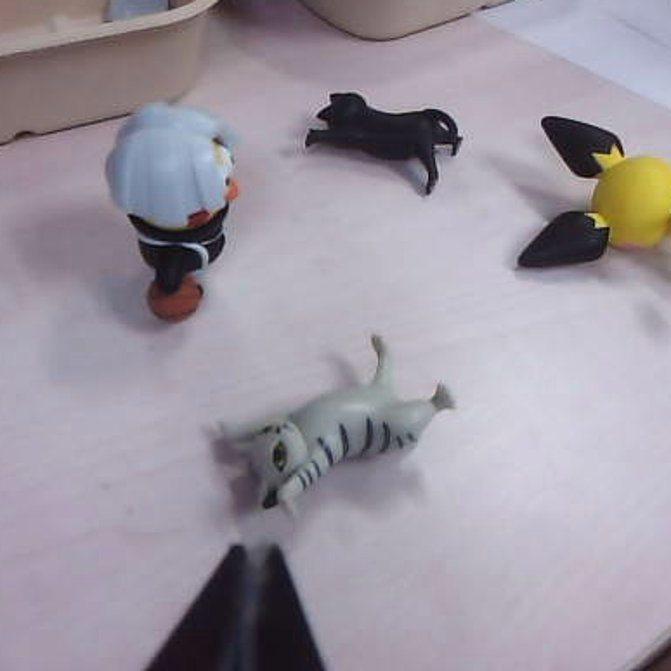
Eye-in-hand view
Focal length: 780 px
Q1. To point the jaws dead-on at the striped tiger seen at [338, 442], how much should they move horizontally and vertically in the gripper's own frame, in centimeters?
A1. Move the gripper 0.9 cm to the right and 5.8 cm down.

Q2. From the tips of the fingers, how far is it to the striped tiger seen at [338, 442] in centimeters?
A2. About 10.5 cm straight-line.

